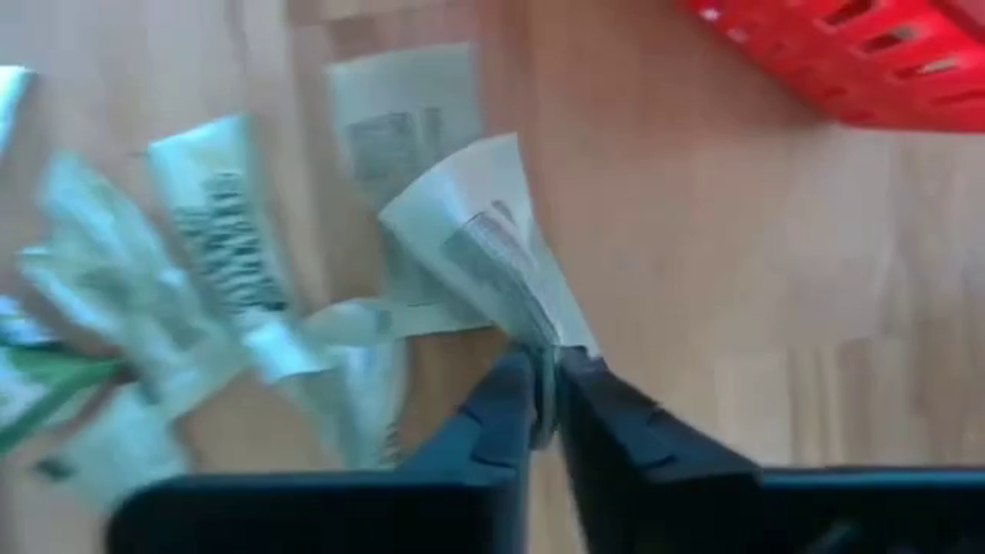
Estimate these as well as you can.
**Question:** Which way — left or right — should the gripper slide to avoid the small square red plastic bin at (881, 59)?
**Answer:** left

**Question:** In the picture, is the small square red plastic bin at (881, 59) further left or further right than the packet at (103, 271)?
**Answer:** right

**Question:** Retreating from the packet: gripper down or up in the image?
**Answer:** down

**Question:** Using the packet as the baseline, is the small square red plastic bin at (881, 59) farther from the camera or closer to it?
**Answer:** closer

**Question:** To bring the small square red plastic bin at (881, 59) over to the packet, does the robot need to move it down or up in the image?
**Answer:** down

